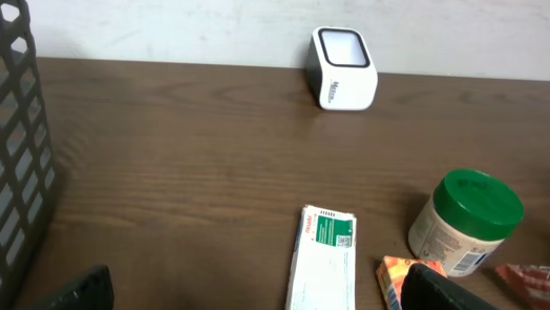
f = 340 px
the surface at (117, 58) distance from viewpoint: 22.6 in
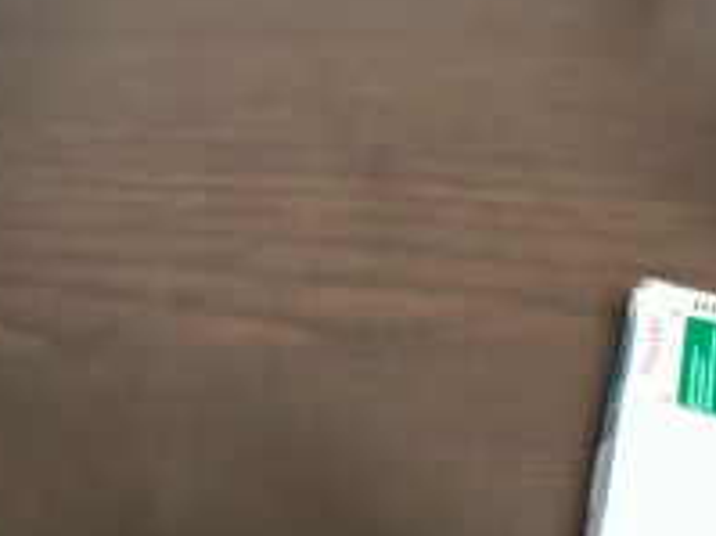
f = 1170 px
the surface at (530, 48) distance from viewpoint: 17.4 in
